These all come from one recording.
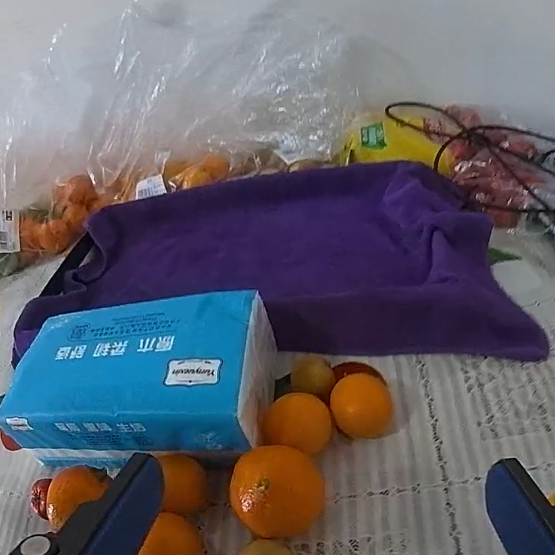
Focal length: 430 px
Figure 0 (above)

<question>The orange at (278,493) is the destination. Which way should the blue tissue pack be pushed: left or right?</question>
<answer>right</answer>
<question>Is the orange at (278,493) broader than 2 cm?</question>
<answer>Yep</answer>
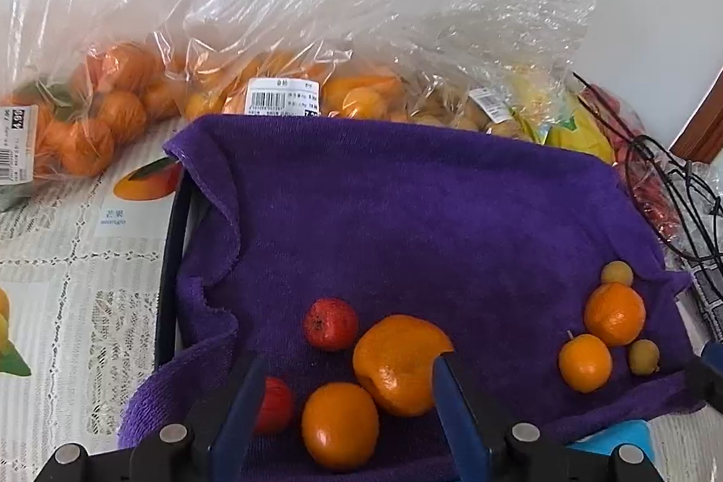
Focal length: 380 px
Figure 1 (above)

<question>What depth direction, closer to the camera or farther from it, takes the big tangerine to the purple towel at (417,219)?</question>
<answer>farther</answer>
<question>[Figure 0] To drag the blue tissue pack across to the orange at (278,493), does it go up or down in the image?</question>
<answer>down</answer>
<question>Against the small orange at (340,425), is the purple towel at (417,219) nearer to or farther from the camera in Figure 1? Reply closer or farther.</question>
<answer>farther</answer>
